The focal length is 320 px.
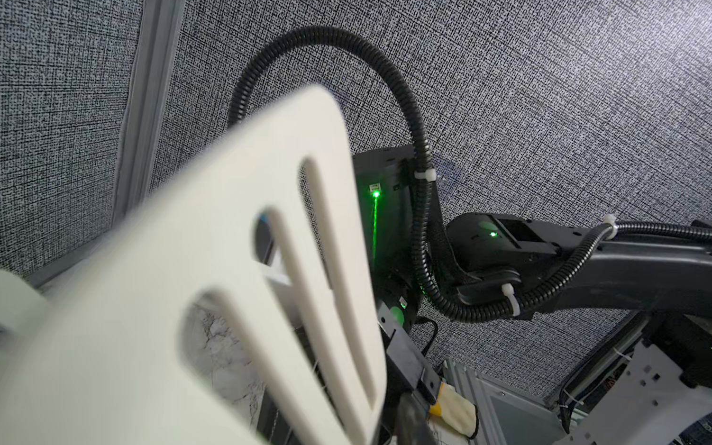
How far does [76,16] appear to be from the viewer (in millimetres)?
394

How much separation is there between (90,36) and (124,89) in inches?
3.84

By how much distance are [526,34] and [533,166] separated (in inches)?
7.59

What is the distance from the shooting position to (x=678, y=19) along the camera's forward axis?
462 millimetres

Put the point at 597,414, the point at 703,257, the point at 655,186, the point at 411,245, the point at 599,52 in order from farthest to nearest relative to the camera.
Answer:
1. the point at 655,186
2. the point at 599,52
3. the point at 597,414
4. the point at 703,257
5. the point at 411,245

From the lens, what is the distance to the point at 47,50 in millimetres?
379

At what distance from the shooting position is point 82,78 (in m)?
0.43

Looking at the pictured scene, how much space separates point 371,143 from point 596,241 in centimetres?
37.8

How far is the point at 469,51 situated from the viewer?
19.40 inches

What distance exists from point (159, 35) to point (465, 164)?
20.70 inches

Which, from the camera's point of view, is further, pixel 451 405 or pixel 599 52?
pixel 451 405

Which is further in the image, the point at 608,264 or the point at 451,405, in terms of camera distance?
the point at 451,405

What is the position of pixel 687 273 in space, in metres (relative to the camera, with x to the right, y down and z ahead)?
(0.264, 0.038, 0.246)

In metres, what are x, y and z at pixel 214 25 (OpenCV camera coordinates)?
(-0.220, -0.286, 0.507)

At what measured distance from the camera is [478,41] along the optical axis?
0.49 m

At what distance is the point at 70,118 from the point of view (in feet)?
1.45

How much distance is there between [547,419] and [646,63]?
68.3 centimetres

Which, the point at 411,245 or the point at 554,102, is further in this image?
the point at 554,102

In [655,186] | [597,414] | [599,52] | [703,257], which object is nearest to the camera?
[703,257]

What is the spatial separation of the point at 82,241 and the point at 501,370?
33.83 inches

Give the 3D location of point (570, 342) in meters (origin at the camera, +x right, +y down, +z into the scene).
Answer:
(0.461, 0.241, 0.667)

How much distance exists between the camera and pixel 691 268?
245 millimetres

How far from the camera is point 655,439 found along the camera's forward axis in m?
0.33
